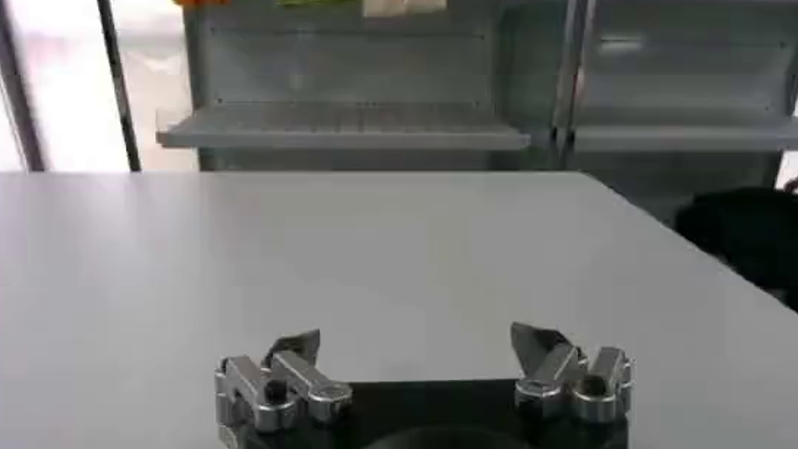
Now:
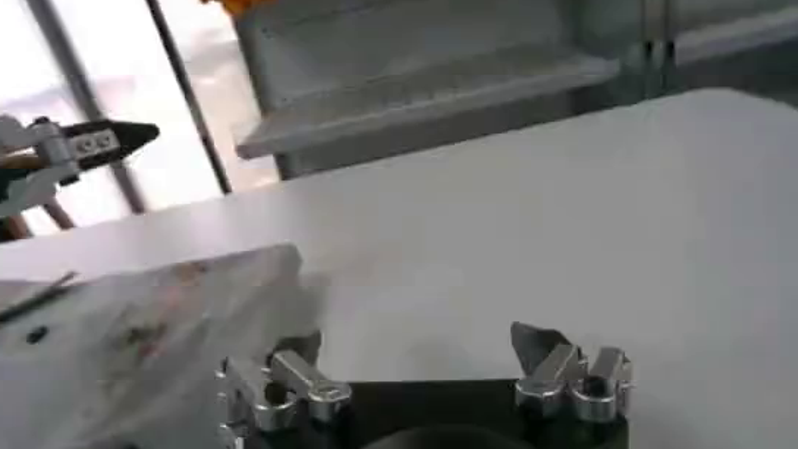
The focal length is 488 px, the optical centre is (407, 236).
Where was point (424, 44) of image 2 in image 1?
[365, 81]
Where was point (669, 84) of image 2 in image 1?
[567, 167]
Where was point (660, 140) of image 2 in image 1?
[520, 205]
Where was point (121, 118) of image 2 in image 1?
[42, 77]
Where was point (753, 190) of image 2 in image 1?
[567, 256]
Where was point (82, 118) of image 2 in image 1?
[0, 67]
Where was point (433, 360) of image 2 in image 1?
[258, 340]
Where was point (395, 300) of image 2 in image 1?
[246, 289]
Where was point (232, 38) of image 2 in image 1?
[179, 30]
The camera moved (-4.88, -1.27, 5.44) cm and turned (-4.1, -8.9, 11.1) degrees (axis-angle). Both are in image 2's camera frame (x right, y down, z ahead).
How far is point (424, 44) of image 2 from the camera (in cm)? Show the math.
Match in image 1: (365, 81)
Lens distortion: small
Without the rotation = (365, 81) rotated by (4.1, 8.9, -11.1) degrees = (407, 47)
Disparity in x = 407 − 424 = -17 px
Pixels from centre = 407 − 407 = 0 px
Depth = (focal length × move right − pixels from centre × move ahead) / disparity = (488 × (-4.88) − 0 × 5.44) / (-17) = (-2381.44 − 0) / (-17) = -2381.44 / (-17) = 140.1 cm
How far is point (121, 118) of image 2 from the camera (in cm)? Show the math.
Match in image 1: (42, 77)
Lens distortion: small
Without the rotation = (42, 77) rotated by (4.1, 8.9, -11.1) degrees = (119, 117)
Disparity in x = 119 − 121 = -2 px, too small to triangulate
Estimated depth ≈ 175.5 cm
